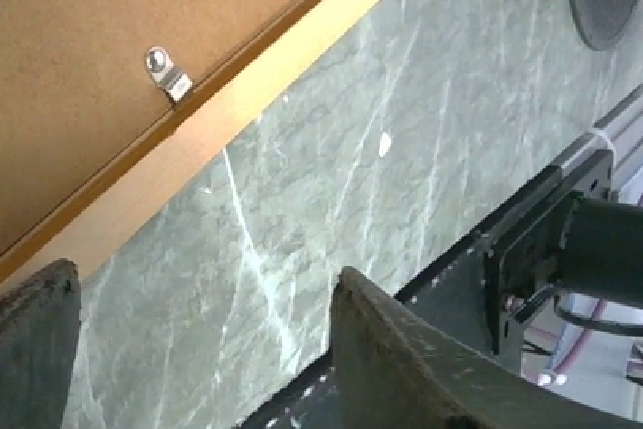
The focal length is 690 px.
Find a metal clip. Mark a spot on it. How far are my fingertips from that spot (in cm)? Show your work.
Where the fingertips would meet: pixel (204, 276), depth ≈ 14.9 cm
Metal clip: pixel (171, 79), depth ≈ 17.8 cm
Forward = object depth - fingertip depth = 17.8 - 14.9 = 2.9 cm
Right of the fingertips ≈ -1.0 cm
Down from the fingertips ≈ -4.8 cm
Distance = √(forward² + right² + down²) = √(2.9² + (-1.0)² + (-4.8)²) = 5.7 cm
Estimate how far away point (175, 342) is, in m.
0.213
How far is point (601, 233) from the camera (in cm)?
41.3
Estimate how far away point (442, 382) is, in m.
0.083
